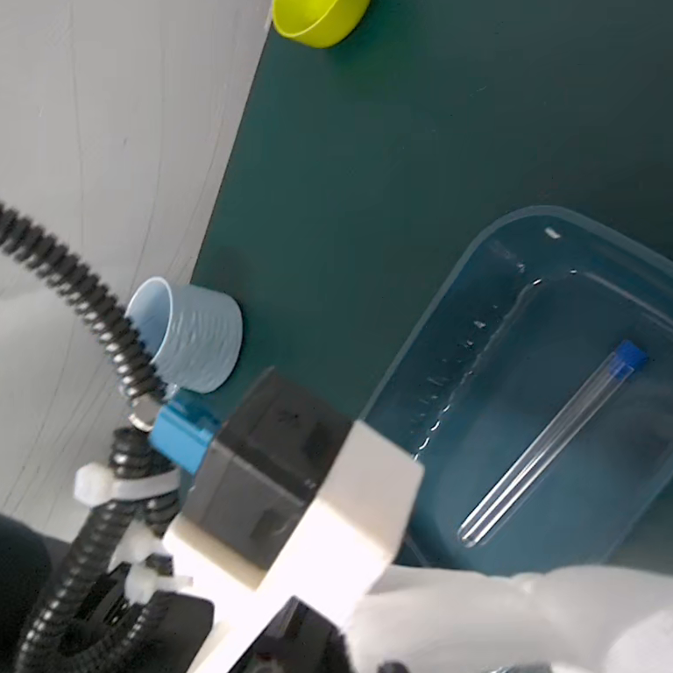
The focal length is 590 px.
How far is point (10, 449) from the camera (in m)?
0.651
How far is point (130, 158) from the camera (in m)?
0.651
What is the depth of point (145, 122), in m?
0.650
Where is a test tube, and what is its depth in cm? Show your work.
Pixel: (623, 362)
Edges: (462, 543), (637, 346)
Size in the image = sqrt((637 - 462)^2 + (543 - 346)^2) = 264 px
Physical size: about 15.9 cm
Distance from the camera = focal length * physical size / size in the image = 590 * 15.9 / 264 = 35.5 cm
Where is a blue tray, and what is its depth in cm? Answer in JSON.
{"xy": [553, 288], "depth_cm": 39.2}
